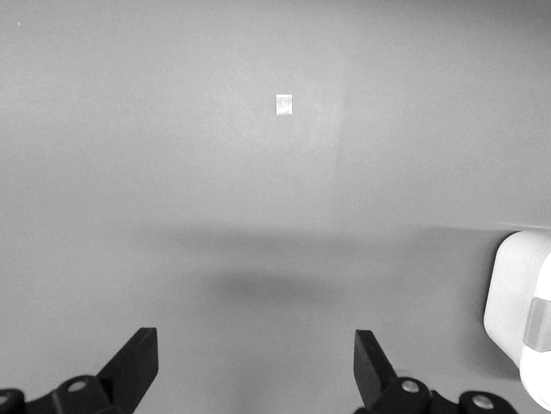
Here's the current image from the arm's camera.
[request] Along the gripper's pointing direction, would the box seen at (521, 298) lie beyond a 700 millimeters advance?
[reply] no
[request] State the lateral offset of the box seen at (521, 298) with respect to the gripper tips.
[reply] For the box seen at (521, 298): 336 millimeters to the right.
